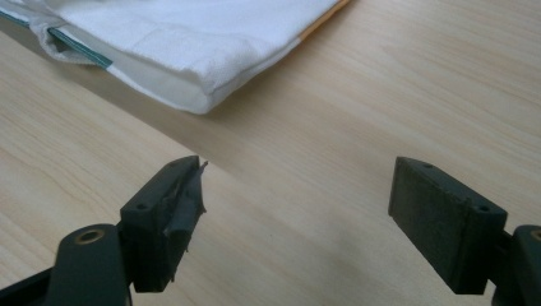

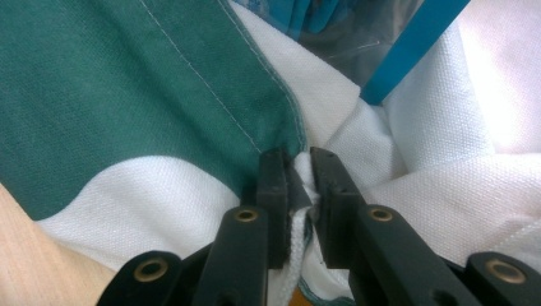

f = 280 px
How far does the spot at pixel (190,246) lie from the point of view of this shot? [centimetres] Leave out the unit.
8.8

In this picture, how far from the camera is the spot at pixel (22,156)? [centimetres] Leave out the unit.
8.3

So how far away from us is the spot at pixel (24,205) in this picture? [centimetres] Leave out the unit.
8.7

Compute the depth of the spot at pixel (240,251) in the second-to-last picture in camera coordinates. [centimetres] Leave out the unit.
12.6

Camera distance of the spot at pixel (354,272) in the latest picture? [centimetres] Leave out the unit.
7.2

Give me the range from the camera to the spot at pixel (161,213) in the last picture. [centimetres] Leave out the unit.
8.7

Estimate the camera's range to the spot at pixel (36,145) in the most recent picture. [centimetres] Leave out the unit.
8.3

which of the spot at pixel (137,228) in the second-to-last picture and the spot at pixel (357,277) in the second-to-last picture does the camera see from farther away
spot at pixel (357,277) in the second-to-last picture

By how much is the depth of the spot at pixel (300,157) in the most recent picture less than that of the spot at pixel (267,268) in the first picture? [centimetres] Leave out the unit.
2.8

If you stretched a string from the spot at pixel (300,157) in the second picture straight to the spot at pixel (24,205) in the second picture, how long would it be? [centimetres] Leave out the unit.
9.0

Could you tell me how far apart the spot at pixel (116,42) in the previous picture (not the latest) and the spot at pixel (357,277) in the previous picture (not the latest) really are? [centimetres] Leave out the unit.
16.0

